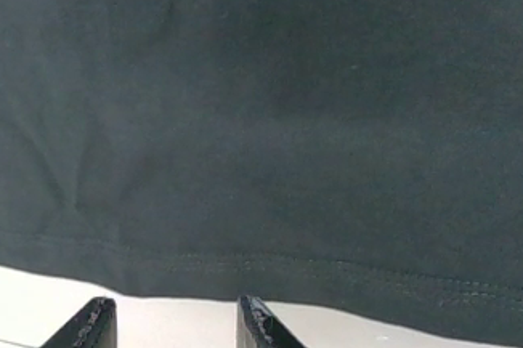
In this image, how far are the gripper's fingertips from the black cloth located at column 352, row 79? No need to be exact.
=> 7 centimetres.
